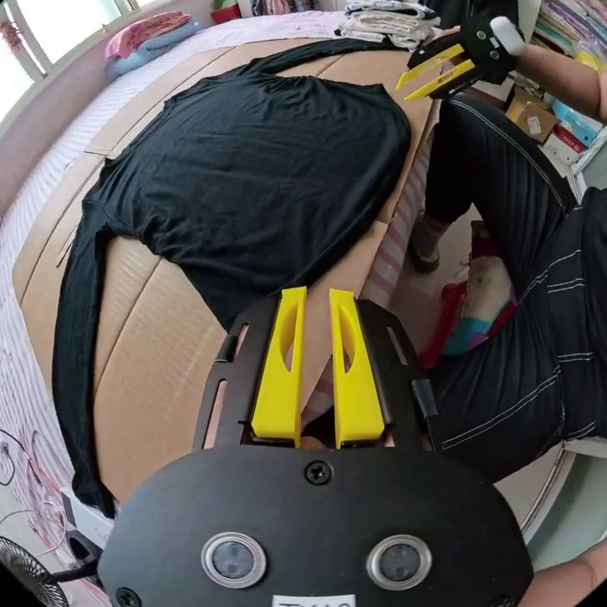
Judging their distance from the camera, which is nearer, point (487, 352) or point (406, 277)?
point (487, 352)

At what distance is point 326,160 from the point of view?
38.5cm

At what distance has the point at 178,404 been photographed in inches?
11.92

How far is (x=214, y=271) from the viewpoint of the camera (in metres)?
0.348

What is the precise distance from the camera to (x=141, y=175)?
46.5 cm

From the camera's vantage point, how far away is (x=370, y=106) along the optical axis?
0.414m

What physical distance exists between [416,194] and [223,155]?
1.417ft

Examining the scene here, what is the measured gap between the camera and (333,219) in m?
0.347

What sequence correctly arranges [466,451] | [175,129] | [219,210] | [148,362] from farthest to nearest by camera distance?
[175,129]
[219,210]
[148,362]
[466,451]

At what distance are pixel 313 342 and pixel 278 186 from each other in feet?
0.891

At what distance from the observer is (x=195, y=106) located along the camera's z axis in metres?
0.526

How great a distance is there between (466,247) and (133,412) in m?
1.533

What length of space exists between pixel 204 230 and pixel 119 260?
0.712 feet

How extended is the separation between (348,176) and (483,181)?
1.387ft

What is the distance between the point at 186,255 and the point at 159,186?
0.236 metres

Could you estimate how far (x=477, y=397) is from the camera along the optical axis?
0.295 m

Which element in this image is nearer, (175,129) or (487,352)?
(487,352)

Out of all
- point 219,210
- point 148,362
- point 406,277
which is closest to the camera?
point 148,362

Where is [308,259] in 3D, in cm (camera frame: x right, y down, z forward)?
(0.7, -6.3, 33.3)

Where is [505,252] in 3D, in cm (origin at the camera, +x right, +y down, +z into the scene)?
(57.1, -13.6, 50.8)

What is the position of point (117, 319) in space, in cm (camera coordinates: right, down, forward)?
(-34.7, 3.5, 36.0)

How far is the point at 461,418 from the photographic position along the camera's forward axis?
0.913 feet
